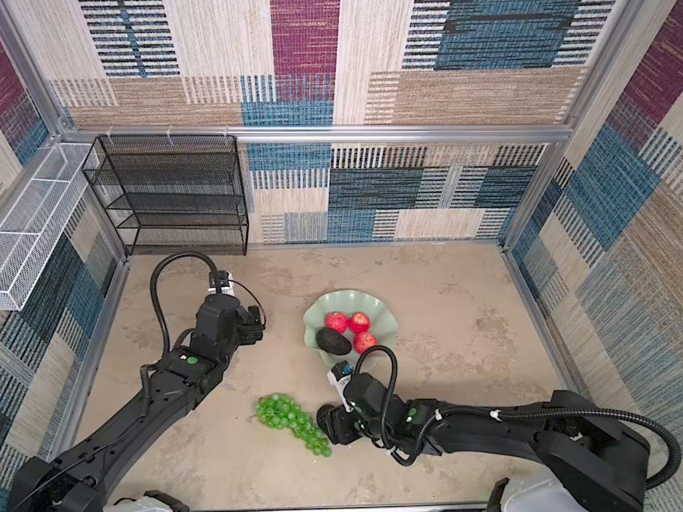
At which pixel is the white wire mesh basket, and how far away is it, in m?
(1, 278), 0.713 m
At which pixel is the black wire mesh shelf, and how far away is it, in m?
(162, 195), 1.121 m
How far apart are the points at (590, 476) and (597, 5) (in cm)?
87.0
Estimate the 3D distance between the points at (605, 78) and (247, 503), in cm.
115.4
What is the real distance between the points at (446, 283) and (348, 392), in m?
0.590
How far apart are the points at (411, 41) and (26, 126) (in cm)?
82.6
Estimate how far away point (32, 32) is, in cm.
80.1
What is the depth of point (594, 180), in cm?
90.2
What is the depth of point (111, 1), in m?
0.756
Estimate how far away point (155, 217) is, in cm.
118.9
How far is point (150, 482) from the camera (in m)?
0.827
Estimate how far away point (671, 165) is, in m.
0.714
